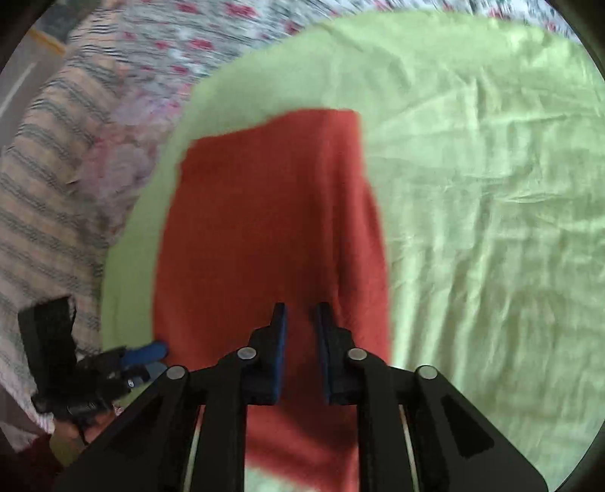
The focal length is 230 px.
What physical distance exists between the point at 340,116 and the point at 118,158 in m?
0.524

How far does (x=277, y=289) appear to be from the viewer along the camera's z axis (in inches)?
5.88

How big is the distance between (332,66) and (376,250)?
0.637 ft

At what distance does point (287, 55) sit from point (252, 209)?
22.1 centimetres

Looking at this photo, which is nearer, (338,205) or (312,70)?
(338,205)

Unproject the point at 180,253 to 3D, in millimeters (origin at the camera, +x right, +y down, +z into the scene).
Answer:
(-116, 4, 204)

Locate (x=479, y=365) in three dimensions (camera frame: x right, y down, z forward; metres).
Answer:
(0.101, 0.065, 0.090)

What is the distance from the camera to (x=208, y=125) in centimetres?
29.8

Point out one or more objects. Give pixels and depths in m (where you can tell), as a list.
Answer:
- green sheet [491, 189]: 0.110 m
- striped fabric [45, 170]

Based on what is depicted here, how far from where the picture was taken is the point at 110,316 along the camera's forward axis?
35.5 cm

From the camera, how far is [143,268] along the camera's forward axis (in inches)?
12.24

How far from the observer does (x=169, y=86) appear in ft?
1.291

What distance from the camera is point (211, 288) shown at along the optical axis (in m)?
0.178

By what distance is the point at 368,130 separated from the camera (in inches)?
6.28

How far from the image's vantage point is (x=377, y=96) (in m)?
0.155

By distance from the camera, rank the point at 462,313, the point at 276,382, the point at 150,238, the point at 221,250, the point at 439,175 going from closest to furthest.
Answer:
the point at 276,382, the point at 462,313, the point at 439,175, the point at 221,250, the point at 150,238

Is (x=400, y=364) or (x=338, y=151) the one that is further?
(x=338, y=151)

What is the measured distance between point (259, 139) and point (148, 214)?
0.295 metres
